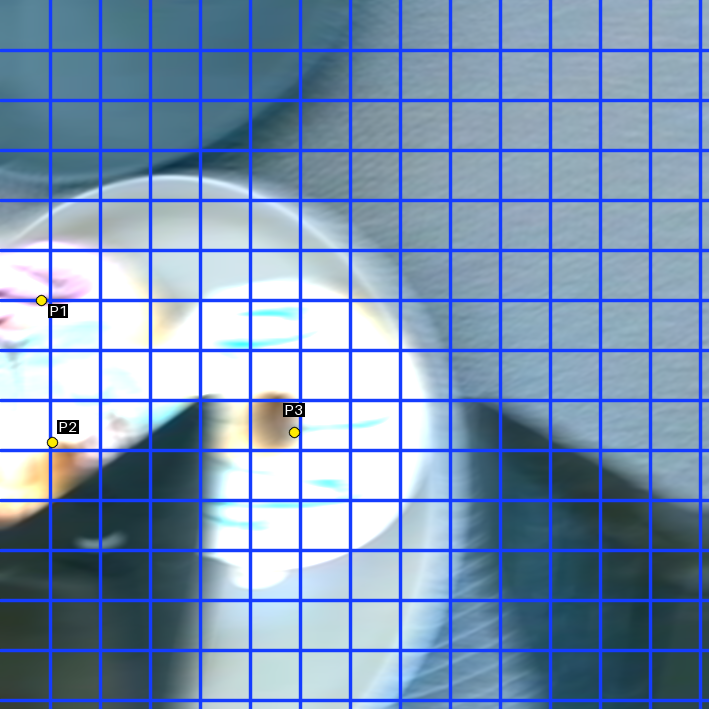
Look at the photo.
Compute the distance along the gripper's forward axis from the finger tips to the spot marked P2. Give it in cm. around 6.6 centimetres
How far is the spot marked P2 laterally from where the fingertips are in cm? left: 7.2 centimetres
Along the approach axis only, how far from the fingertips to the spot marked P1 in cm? around 11.7 centimetres
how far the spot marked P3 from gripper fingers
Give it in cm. around 9.3 centimetres
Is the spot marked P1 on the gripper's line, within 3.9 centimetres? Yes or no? no
